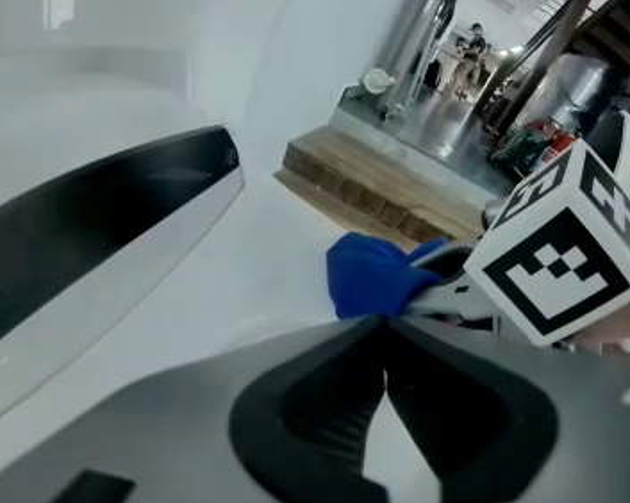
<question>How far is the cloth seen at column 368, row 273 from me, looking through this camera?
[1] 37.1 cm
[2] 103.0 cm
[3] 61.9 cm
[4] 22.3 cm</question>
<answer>4</answer>
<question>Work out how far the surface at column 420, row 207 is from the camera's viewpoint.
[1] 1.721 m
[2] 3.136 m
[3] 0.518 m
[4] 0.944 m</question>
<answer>4</answer>
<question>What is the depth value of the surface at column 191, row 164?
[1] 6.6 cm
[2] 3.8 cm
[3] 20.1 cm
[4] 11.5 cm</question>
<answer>3</answer>
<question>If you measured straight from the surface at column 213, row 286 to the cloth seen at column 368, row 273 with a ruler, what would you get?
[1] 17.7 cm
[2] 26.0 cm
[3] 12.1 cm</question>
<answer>3</answer>
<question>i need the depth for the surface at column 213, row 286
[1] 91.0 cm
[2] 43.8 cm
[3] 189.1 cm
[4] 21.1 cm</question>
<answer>4</answer>
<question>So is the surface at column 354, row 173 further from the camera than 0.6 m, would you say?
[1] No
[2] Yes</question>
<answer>2</answer>
